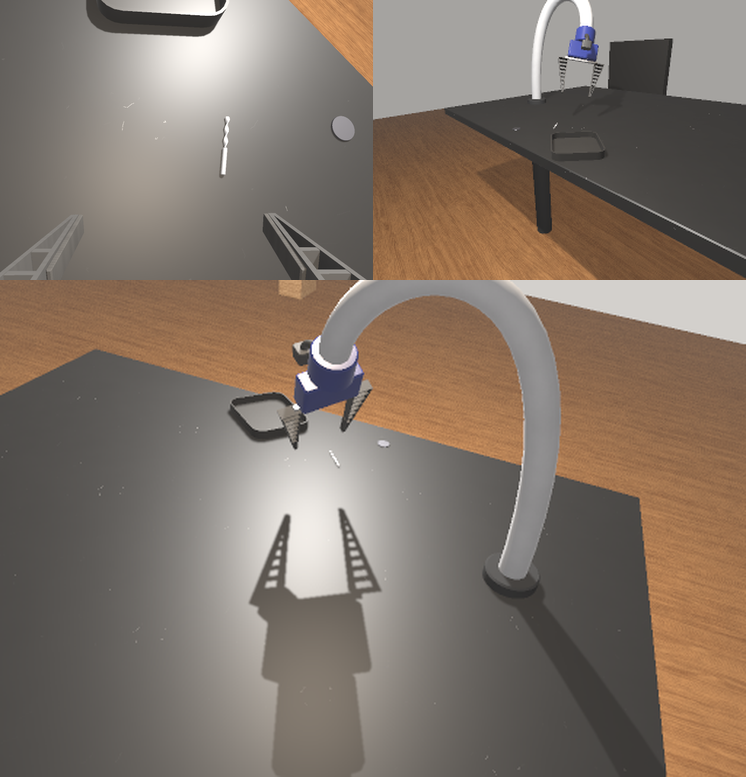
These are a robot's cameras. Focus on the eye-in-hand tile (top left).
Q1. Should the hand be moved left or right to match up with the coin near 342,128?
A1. right

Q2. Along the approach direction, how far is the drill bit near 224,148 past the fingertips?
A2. 11.5 cm

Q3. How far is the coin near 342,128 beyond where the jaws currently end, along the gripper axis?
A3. 15.0 cm

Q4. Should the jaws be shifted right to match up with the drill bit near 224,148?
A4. yes

